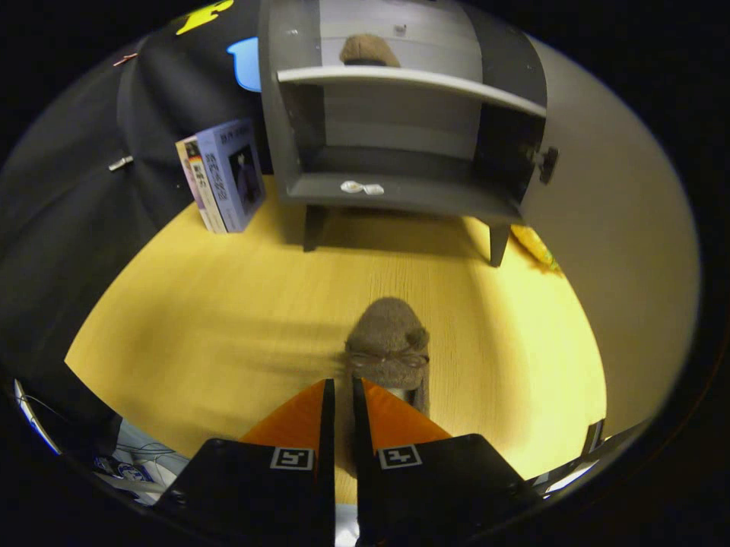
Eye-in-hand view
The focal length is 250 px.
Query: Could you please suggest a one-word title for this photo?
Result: Reaching
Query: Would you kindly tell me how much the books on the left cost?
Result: I'm afraid I can't tell the books' price from this photo.
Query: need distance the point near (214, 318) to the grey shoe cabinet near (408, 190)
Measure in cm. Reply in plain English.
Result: In the real scene, the point near (214, 318) and the grey shoe cabinet near (408, 190) are separated by 33.6 centimetres, point to point.
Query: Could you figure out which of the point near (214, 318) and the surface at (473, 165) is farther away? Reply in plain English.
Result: Of the point near (214, 318) and the surface at (473, 165), the one with the larger depth is the surface at (473, 165).
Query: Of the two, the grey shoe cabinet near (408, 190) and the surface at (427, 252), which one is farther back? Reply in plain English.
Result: Depth comparison of the grey shoe cabinet near (408, 190) and the surface at (427, 252): the farther is the surface at (427, 252).
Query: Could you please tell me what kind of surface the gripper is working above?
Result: A light yellow, wood-like tabletop
